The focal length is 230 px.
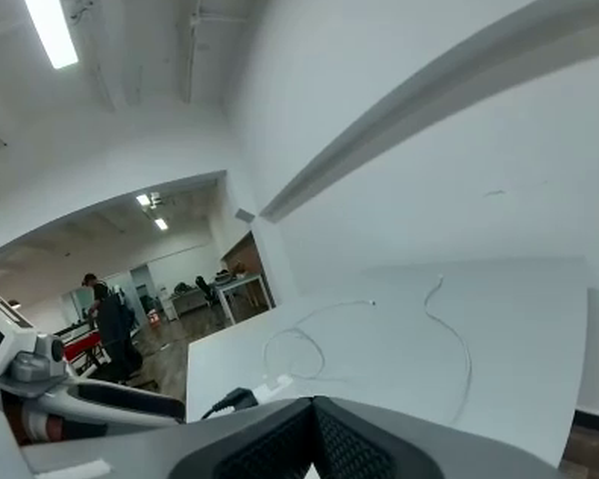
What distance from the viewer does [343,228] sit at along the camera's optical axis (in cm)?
170.2

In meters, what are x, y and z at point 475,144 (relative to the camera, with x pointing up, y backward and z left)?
(0.409, -0.757, -0.677)

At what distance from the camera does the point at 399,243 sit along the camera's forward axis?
4.041ft

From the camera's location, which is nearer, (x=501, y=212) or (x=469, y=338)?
(x=469, y=338)

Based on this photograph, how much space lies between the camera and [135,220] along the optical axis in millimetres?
5484

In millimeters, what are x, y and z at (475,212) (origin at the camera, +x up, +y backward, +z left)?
(141, -811, -722)

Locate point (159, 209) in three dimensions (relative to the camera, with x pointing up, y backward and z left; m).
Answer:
(0.854, -5.519, 3.538)

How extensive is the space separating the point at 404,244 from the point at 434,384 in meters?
1.060

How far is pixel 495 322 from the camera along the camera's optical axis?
1.042 ft

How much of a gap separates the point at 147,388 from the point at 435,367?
10.528 ft

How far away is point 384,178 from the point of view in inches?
49.01

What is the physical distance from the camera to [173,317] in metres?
5.188

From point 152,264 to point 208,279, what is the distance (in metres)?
1.463

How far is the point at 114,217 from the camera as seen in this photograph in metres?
5.238

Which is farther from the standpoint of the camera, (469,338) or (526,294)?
(526,294)

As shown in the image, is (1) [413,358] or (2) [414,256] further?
(2) [414,256]

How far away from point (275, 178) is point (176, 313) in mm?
4805

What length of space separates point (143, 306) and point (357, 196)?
6090 millimetres

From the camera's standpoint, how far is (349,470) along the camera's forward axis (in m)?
0.053

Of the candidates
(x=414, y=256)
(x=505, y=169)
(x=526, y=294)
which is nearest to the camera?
(x=526, y=294)

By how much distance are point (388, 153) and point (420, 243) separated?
0.508 meters

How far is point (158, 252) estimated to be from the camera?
5586 mm

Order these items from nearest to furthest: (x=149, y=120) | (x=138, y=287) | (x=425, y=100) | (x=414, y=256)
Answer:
(x=425, y=100) < (x=414, y=256) < (x=149, y=120) < (x=138, y=287)
